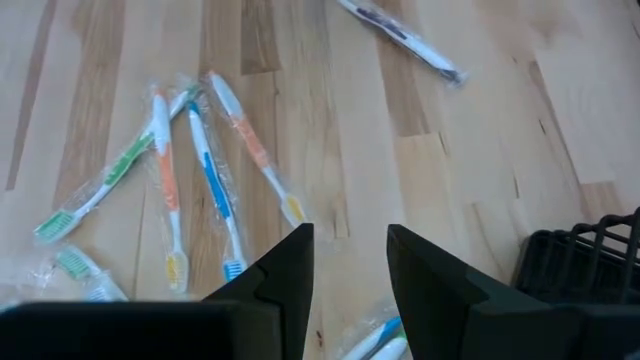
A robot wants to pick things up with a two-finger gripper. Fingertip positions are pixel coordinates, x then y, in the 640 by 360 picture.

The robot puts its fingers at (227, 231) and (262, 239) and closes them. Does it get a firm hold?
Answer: No

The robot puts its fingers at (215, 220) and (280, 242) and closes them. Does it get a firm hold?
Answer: No

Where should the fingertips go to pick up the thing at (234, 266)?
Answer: [[201, 255], [273, 272]]

